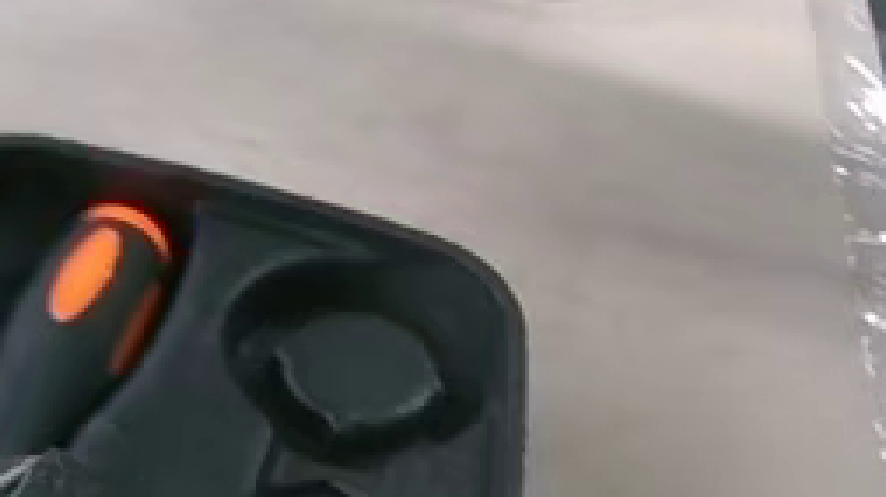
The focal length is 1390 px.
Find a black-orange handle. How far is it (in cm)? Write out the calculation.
Location: (78, 327)
Edges: (8, 321), (120, 377)
Size in the image = sqrt((120 - 8)^2 + (377 - 321)^2) = 125 px
True size: about 2.5 cm
Distance from the camera = focal length * true size / size in the image = 1390 * 2.5 / 125 = 27.8 cm
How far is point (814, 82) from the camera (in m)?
0.416
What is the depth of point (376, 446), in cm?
26.4
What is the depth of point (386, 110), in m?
0.360
